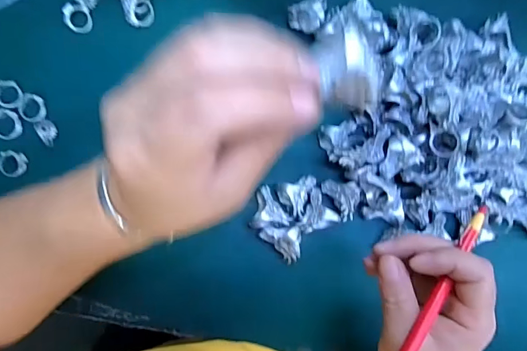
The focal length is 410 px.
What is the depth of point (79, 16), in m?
0.346
